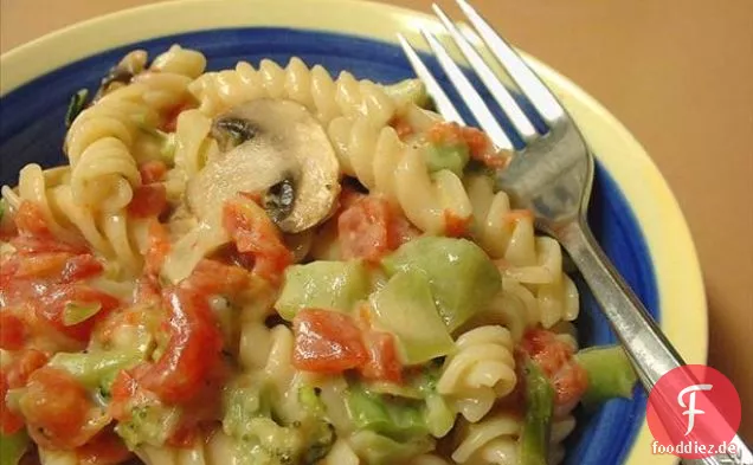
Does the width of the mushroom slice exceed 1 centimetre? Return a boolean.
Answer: True
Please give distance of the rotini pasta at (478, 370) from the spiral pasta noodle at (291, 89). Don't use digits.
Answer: Ten centimetres.
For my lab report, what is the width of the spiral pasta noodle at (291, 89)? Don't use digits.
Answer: One centimetre.
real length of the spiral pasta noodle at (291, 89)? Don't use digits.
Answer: Five centimetres.
